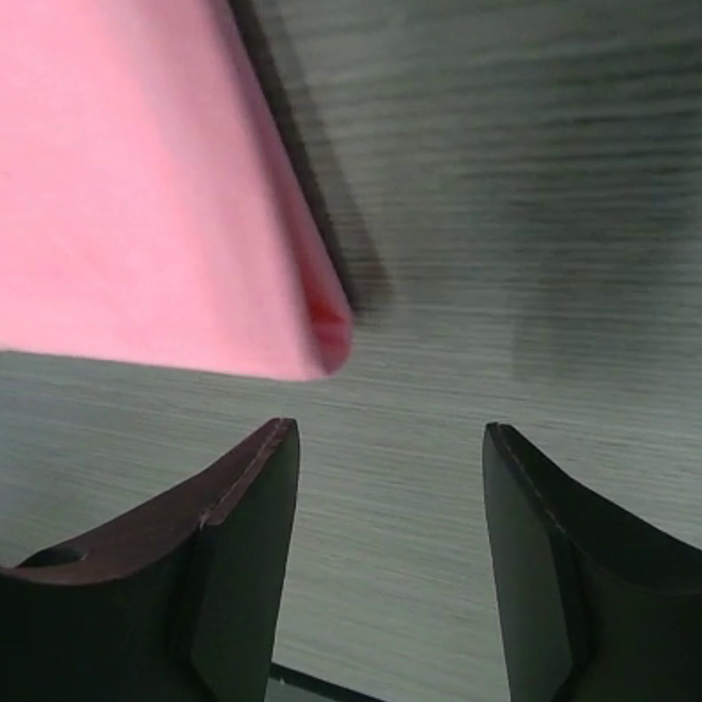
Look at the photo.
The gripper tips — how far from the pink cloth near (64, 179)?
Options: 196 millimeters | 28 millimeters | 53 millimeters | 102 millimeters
102 millimeters
